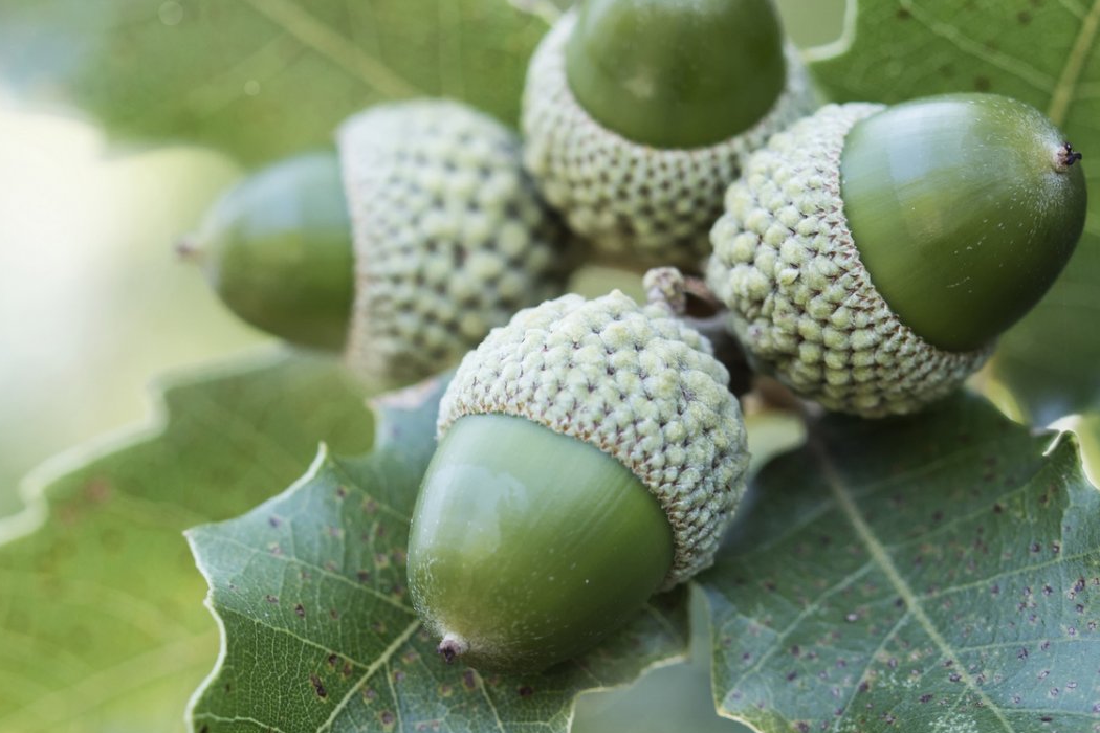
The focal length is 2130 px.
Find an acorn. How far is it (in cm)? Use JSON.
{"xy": [389, 239], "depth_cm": 13.9}
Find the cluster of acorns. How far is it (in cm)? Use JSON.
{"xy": [616, 372], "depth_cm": 12.2}
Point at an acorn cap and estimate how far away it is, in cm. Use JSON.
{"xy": [819, 283], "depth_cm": 12.2}
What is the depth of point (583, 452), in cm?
12.0
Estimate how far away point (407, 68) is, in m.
0.15
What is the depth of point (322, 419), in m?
0.16
